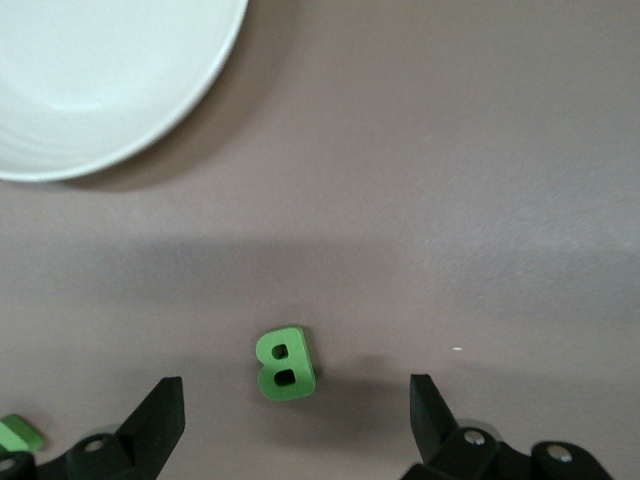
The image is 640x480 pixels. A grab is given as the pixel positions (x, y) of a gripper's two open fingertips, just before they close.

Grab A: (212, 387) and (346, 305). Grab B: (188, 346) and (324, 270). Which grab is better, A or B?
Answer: A

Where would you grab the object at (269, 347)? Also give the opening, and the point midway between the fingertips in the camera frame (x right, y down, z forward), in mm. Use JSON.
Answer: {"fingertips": [[237, 371], [335, 352]], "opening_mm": 47, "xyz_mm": [-17, 56, 180]}

